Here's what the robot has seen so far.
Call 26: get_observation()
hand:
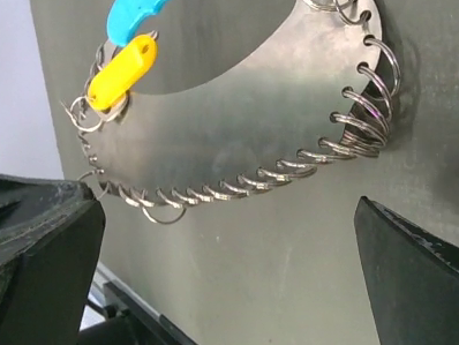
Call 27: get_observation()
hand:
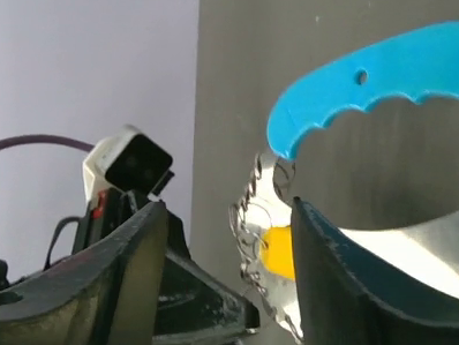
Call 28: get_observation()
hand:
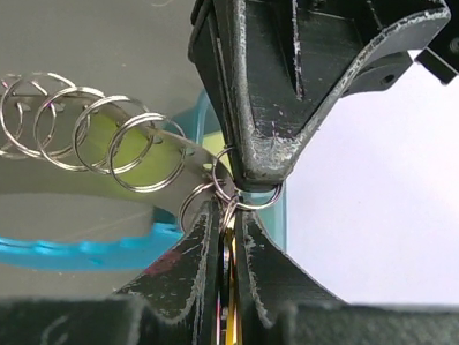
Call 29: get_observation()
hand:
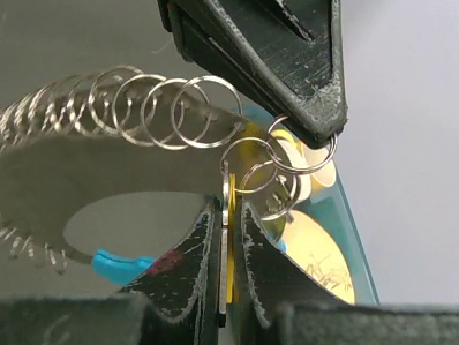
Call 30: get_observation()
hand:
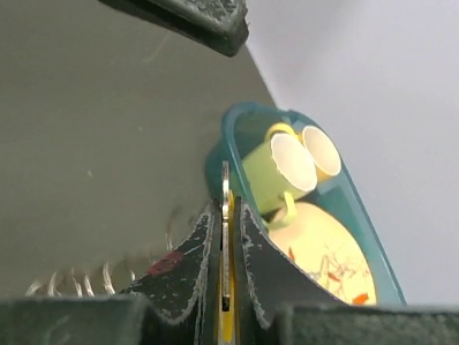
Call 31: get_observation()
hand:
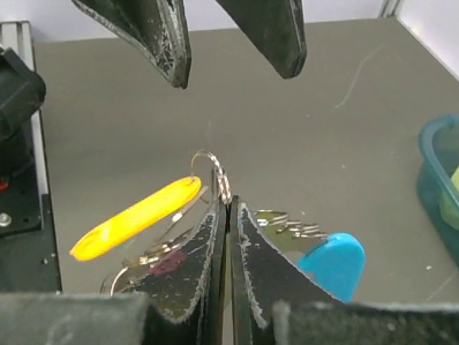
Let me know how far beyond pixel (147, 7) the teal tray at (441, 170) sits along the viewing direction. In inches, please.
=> My estimate is 14.4 inches.
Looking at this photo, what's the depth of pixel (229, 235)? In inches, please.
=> The camera is 4.8 inches from pixel (229, 235).
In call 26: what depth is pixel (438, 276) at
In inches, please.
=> That's 3.7 inches.
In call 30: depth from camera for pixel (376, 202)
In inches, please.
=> Maybe 29.9 inches.
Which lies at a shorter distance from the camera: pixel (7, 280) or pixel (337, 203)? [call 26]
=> Pixel (7, 280) is the nearer one.
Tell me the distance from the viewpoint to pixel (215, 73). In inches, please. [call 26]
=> The camera is 9.9 inches from pixel (215, 73).
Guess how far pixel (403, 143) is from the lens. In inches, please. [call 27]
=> Maybe 8.3 inches.
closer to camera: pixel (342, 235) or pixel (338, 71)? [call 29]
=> Pixel (338, 71) sits closer.
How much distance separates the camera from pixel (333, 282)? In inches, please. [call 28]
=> Maybe 30.0 inches.
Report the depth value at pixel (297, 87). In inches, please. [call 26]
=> Approximately 6.6 inches.
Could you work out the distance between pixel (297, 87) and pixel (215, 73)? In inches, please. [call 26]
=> I'd say 3.6 inches.
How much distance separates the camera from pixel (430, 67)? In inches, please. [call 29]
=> Close to 27.2 inches.
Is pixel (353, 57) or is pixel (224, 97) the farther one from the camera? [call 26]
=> The farther one is pixel (224, 97).
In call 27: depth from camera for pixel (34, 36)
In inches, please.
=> Depth: 26.1 inches.
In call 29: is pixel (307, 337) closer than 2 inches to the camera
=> Yep
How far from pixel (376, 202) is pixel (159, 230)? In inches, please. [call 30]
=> It comes to 15.8 inches.
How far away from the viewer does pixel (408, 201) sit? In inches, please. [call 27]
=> 8.2 inches, roughly.
